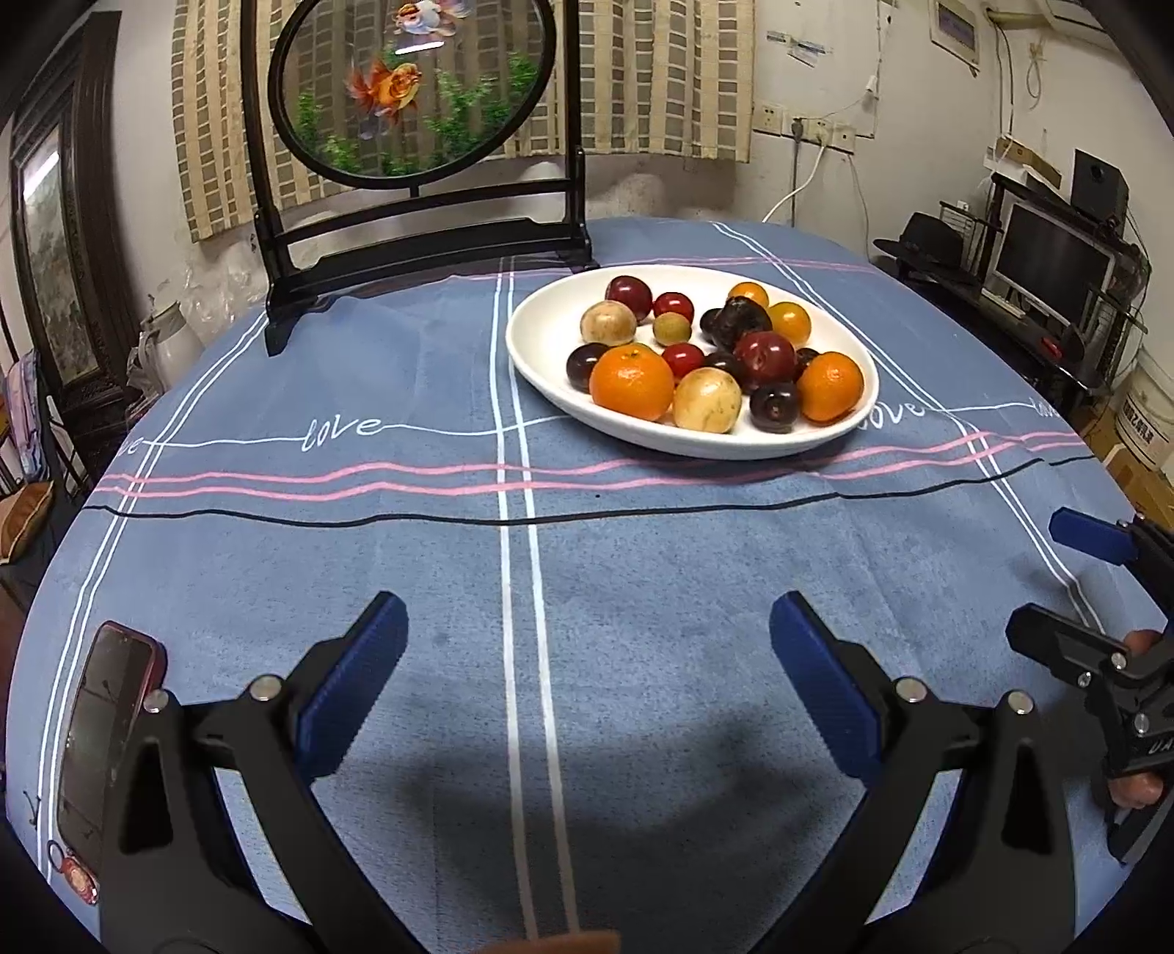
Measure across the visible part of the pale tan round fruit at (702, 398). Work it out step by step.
Actual span ≈ 3.6 cm
Endpoints: (674, 393), (740, 407)
Span in the image = sqrt((740 - 674)^2 + (407 - 393)^2) = 67 px
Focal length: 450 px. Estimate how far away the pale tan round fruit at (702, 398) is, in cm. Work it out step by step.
Distance from the camera = focal length * actual span / span in the image = 450 * 3.6 / 67 = 24.2 cm
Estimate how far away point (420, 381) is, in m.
0.297
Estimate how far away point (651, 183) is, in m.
0.967
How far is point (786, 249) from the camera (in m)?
0.502
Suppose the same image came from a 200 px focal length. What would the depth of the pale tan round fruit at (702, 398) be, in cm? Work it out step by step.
Distance from the camera = focal length * actual span / span in the image = 200 * 3.6 / 67 = 10.7 cm
